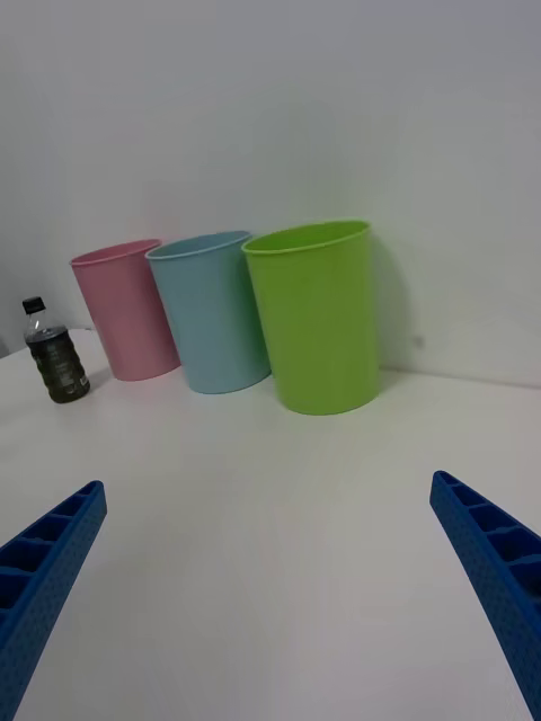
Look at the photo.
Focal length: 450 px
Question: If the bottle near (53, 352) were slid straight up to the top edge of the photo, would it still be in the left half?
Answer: yes

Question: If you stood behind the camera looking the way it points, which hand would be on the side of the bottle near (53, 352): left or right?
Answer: left

